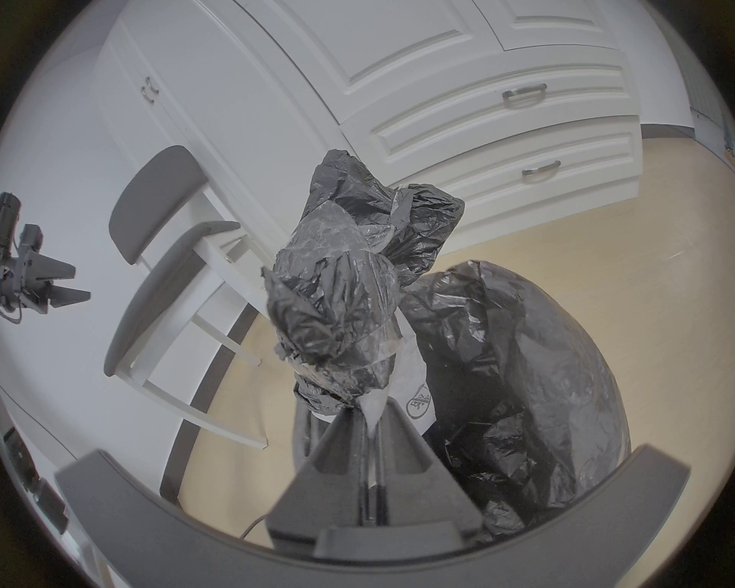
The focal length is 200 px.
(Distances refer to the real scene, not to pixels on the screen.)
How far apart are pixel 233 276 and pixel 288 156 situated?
361 millimetres

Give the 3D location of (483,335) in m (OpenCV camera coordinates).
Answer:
(0.091, 0.032, 0.142)

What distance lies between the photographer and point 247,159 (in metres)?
0.434

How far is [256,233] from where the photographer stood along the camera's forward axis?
625 millimetres

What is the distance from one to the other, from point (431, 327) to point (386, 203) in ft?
0.386

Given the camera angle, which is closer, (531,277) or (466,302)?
(466,302)

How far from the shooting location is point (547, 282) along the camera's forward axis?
33.9 cm

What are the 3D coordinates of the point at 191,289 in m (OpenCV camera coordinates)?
(-0.271, -0.008, 0.244)

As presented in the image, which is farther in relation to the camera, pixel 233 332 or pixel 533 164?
pixel 233 332

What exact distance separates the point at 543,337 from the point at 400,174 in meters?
0.451

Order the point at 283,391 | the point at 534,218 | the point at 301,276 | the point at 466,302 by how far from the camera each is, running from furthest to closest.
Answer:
the point at 283,391
the point at 534,218
the point at 466,302
the point at 301,276

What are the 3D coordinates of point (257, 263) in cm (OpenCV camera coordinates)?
(-44.9, -12.6, 74.2)

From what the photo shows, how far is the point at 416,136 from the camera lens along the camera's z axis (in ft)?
1.151

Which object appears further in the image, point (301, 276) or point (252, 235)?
point (252, 235)

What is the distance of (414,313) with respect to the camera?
0.181 m

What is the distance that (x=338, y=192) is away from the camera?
101 mm

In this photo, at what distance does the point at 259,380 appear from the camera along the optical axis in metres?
0.655

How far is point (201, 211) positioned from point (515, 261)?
1023mm

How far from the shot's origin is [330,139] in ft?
1.275

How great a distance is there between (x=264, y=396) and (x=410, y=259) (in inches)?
27.46

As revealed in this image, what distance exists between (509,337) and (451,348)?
0.055 m

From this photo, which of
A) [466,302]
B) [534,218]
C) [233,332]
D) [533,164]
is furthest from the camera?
[233,332]

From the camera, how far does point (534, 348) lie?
0.095 metres
